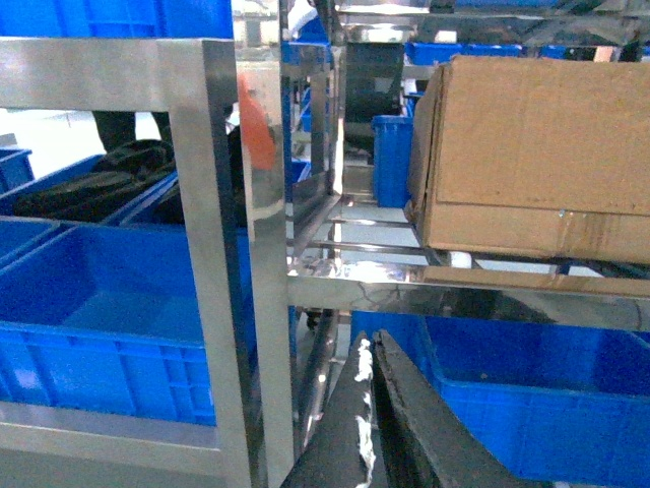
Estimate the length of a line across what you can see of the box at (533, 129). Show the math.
Physical size ≈ 20.1 cm
Opposite edges: (527, 256), (537, 59)
Size in pixels = √((537 - 527)² + (256 - 59)²) = 197 px
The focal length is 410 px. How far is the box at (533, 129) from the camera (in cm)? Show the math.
Depth = focal length × physical size / size in pixels = 410 × 20.1 / 197 = 41.8 cm
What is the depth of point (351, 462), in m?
0.06
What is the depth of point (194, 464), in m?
0.60
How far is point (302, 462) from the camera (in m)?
0.06
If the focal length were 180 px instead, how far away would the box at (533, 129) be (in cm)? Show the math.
Depth = focal length × physical size / size in pixels = 180 × 20.1 / 197 = 18.4 cm
